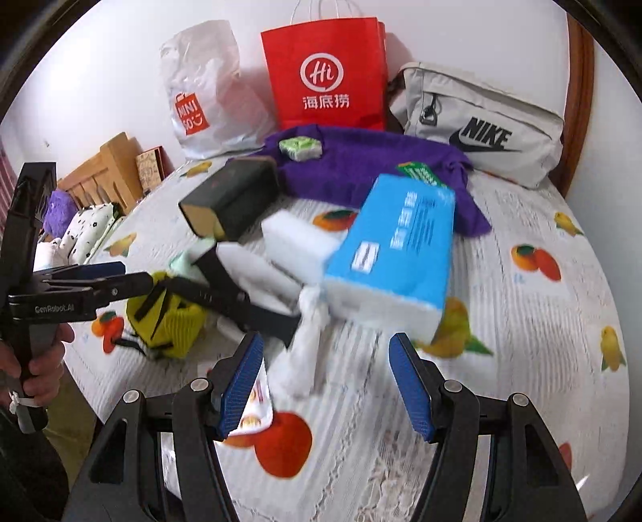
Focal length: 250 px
In camera coordinates, point (154, 233) has a depth of 0.34 m.
Looking through the camera, point (475, 320) is about 0.19 m away.
The camera sees point (144, 366) at a depth of 0.19 m.
Going straight from point (465, 159) to point (316, 326) covers 0.36 m.
Relative to the camera, point (480, 86) sits at a depth of 0.28 m.
The distance from the camera to point (465, 159) comes out to 0.33 m.
